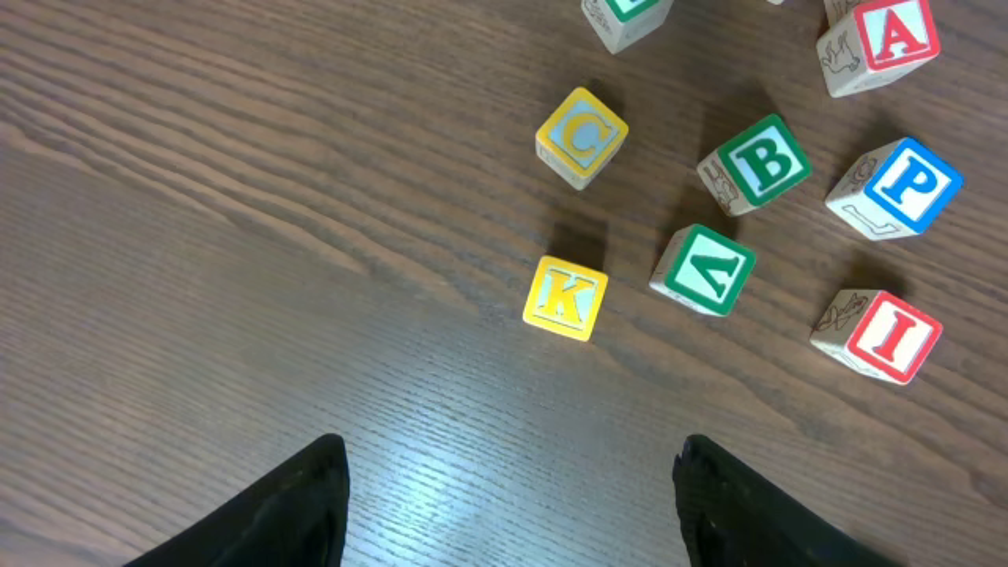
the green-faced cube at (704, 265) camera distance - 8.5 inches
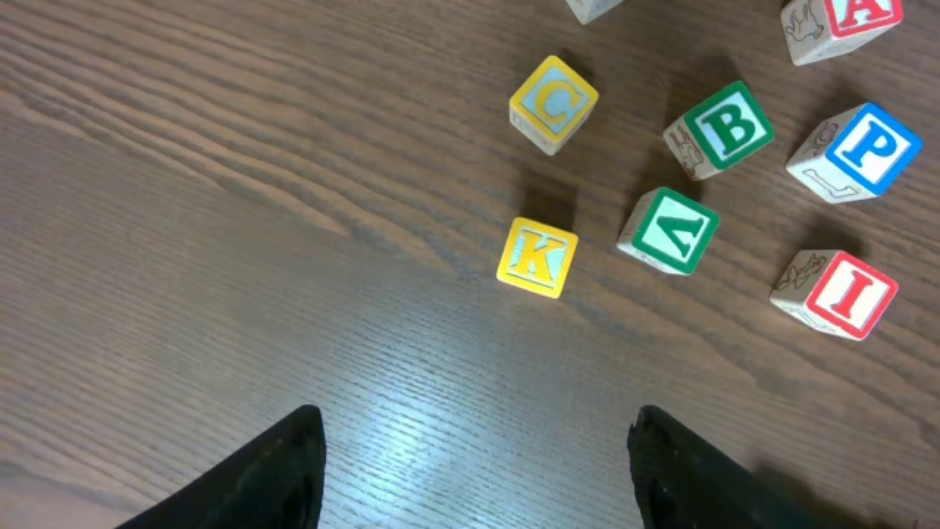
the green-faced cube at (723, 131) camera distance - 8.2 inches
